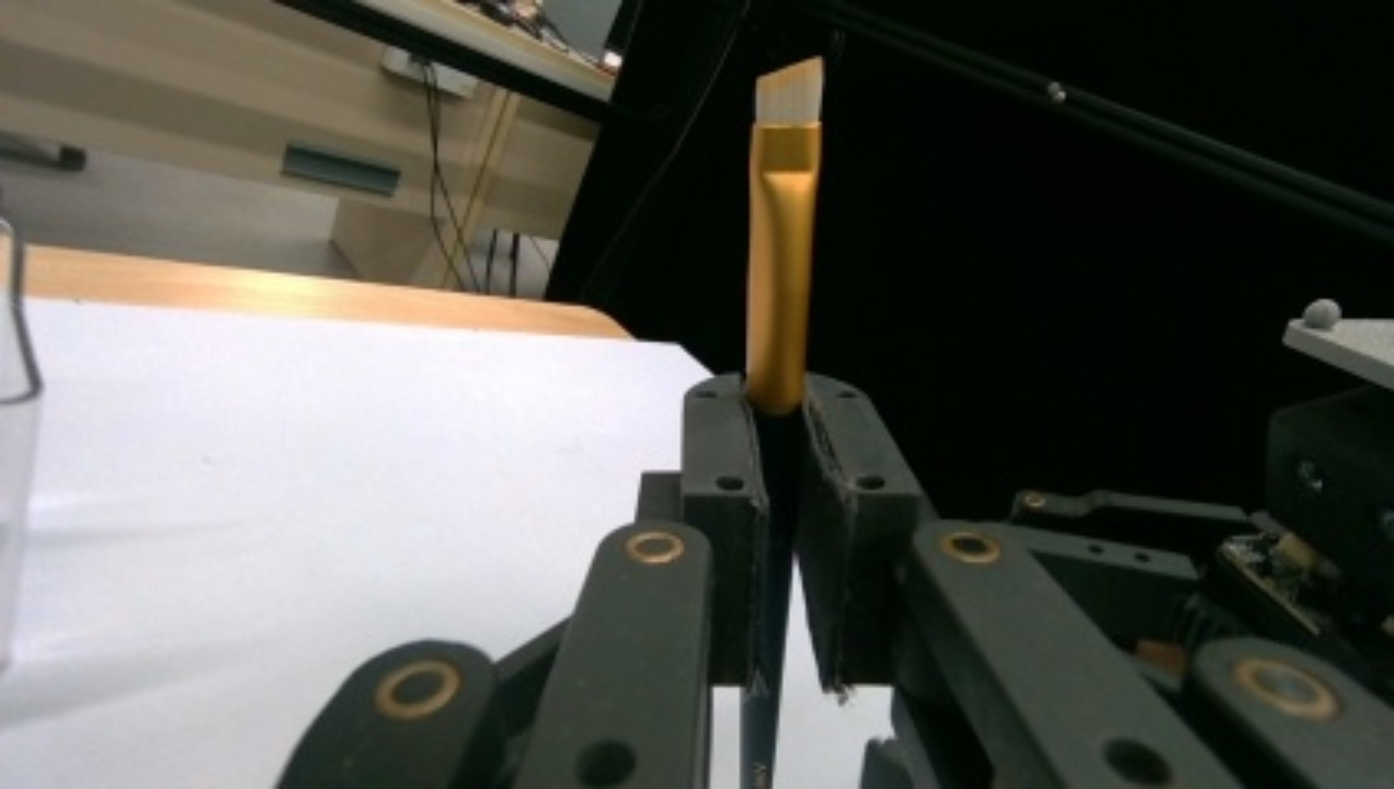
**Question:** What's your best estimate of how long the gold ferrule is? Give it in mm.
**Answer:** 38 millimeters

